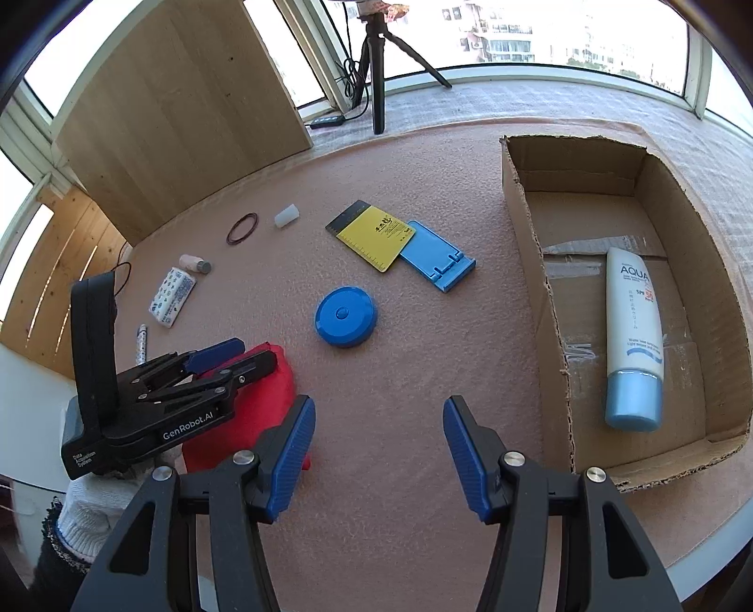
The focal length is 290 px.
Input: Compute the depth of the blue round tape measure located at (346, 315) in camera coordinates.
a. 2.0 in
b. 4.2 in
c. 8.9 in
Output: c
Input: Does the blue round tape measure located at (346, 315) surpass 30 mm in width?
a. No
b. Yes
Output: b
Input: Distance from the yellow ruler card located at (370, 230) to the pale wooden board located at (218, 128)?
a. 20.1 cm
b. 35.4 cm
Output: b
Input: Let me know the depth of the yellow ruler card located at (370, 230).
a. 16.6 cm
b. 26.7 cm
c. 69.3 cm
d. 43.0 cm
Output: b
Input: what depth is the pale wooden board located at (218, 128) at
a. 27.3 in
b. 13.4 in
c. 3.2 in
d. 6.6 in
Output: b
